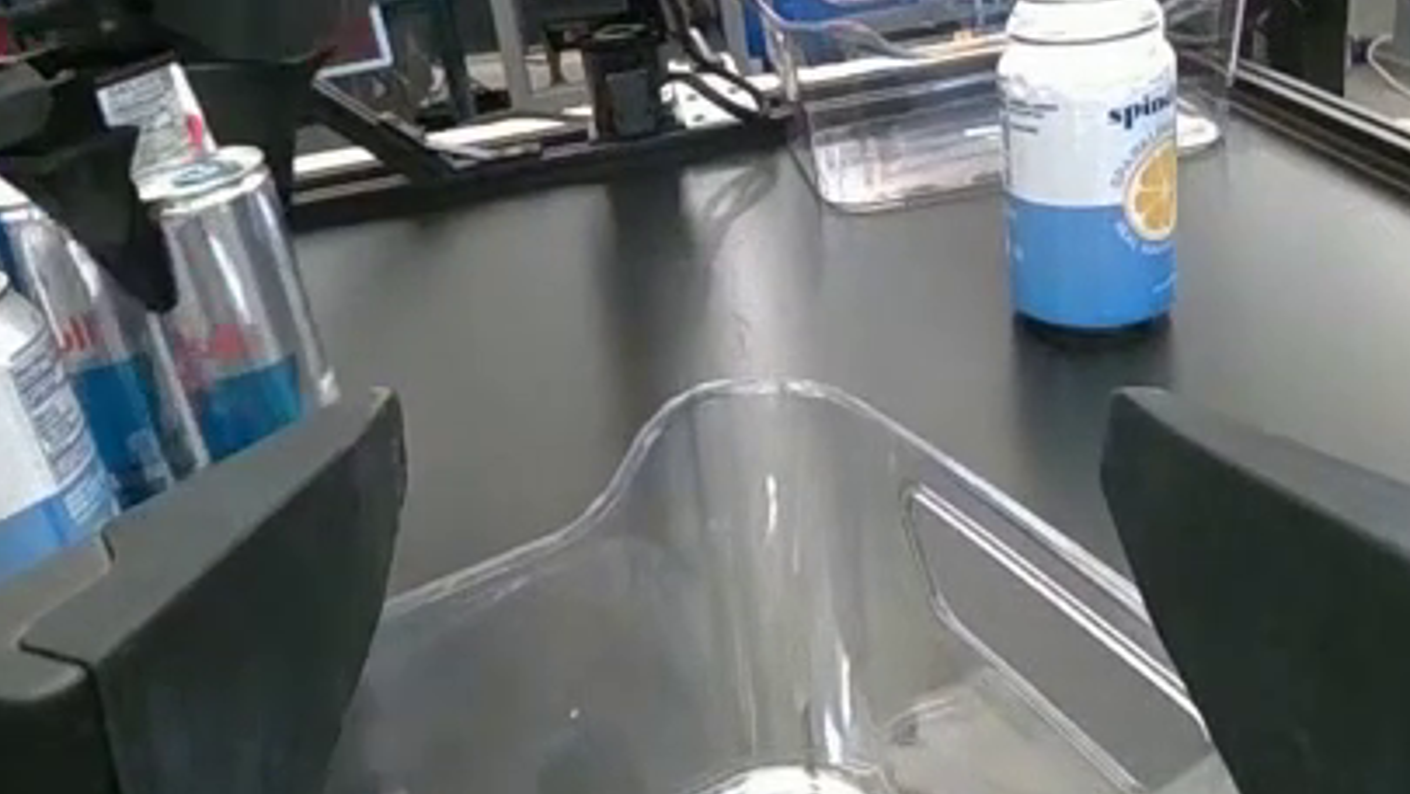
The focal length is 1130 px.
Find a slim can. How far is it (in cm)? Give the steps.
Position in the image: (241, 343)
Edges: (156, 323), (296, 280)
Size in pixels = √((296 - 156)² + (323 - 280)²) = 146 px
True size ≈ 5.0 cm
Depth = focal length · true size / size in pixels = 1130 · 5.0 / 146 = 38.7 cm
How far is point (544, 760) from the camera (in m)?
0.30
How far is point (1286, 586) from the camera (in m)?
0.08
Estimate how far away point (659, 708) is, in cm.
31.3
